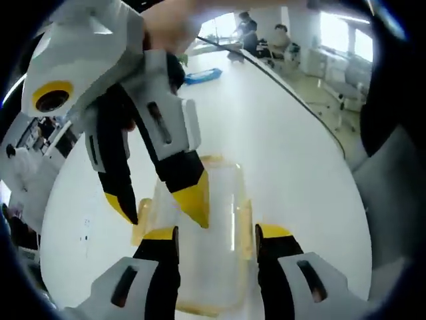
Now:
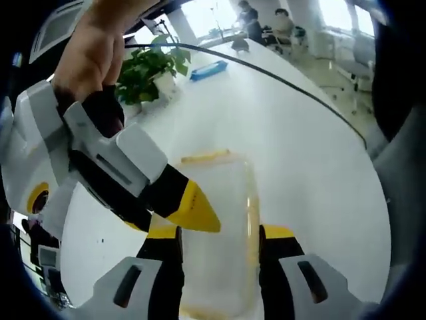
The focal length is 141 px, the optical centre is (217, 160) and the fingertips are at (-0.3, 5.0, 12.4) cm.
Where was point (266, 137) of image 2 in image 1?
[255, 145]
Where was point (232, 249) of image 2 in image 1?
[222, 247]
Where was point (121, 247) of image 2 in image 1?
[107, 245]
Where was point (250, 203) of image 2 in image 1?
[242, 204]
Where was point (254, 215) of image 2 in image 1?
[246, 215]
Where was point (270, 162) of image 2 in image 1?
[259, 168]
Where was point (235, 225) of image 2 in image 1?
[224, 225]
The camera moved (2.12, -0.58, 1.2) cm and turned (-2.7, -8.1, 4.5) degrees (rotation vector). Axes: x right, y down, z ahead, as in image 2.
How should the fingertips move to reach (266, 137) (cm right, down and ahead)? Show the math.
Same point in image 1: (255, 145)
Lens distortion: too large to triangulate
Estimated depth ≈ 24.4 cm
Right of the camera ≈ 9.0 cm
Down from the camera ≈ -4.2 cm
From the fingertips = (right, down, depth) - fingertips = (9.0, -4.2, 24.4) - (-0.3, 5.0, 12.4) = (9.3, -9.2, 12.0) cm
Would the fingertips close on that exact spot? no
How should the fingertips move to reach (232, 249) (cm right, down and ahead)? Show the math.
Same point in image 1: (222, 247)
Lens distortion: large, but it has little effect on this depth
Without the rotation = (222, 247) rotated by (2.7, 8.1, -4.5) degrees = (248, 238)
Parallax in x = 248 - 232 = 16 px
Pixels from centre = 248 - 217 = 31 px
Depth = (focal length * move right - pixels from centre * move ahead) / parallax = (141 * 2.12 - 31 * 1.2) / 16 = (298.92 - 37.2) / 16 = 261.72 / 16 = 16.4 cm
Right of the camera ≈ 2.1 cm
Down from the camera ≈ 12.2 cm
From the fingertips = (right, down, depth) - fingertips = (2.1, 12.2, 16.4) - (-0.3, 5.0, 12.4) = (2.4, 7.2, 4.0) cm
Would the fingertips close on that exact spot? no
